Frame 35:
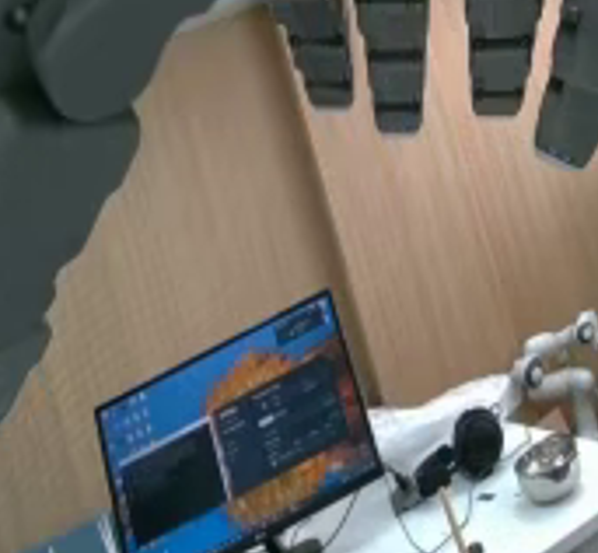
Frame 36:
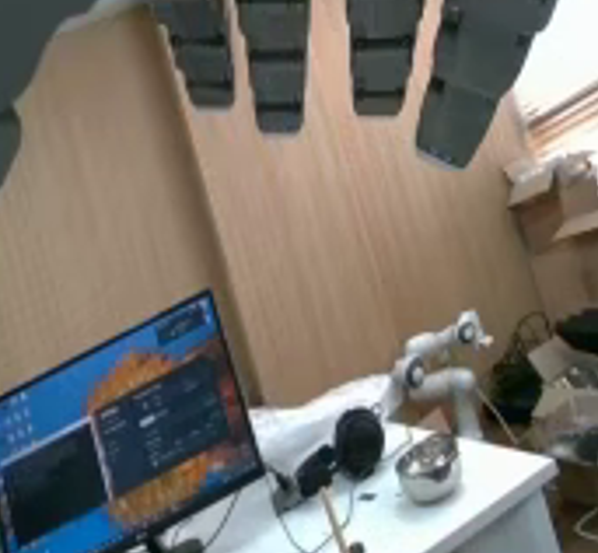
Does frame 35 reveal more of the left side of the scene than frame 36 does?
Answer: yes
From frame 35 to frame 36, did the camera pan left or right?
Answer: right
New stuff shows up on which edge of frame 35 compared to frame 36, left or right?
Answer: left
